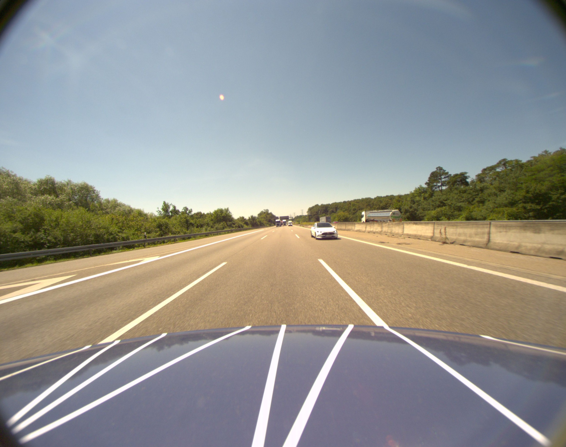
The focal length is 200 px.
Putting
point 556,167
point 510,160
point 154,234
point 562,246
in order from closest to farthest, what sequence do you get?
point 562,246 → point 154,234 → point 556,167 → point 510,160

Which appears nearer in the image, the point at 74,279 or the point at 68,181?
the point at 74,279

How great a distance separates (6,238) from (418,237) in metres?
24.7

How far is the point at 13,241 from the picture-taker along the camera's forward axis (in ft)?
37.3

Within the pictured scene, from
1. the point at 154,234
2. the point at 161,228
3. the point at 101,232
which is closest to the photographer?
the point at 101,232

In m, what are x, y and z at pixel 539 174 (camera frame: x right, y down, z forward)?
(39.12, -7.91, 30.50)

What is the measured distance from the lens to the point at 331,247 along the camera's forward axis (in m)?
12.9

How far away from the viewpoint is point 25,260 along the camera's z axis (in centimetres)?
1039

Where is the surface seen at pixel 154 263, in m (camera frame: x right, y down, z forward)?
(-6.13, 1.77, 9.39)

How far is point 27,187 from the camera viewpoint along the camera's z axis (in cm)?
2747

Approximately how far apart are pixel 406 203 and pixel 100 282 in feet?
233

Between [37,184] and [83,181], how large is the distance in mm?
5420

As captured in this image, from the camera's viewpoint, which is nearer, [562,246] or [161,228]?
[562,246]

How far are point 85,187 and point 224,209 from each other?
29.0m

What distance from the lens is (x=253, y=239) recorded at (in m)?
20.5

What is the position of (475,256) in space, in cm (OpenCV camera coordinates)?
(769, 123, 798)

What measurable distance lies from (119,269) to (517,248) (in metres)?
15.6

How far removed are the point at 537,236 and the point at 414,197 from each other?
70937 millimetres

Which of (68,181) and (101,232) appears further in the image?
(68,181)

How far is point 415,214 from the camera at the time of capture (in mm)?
53310

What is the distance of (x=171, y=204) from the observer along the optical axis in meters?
34.3

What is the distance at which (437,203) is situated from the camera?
49003 millimetres

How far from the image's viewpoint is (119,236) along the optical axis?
56.7 feet
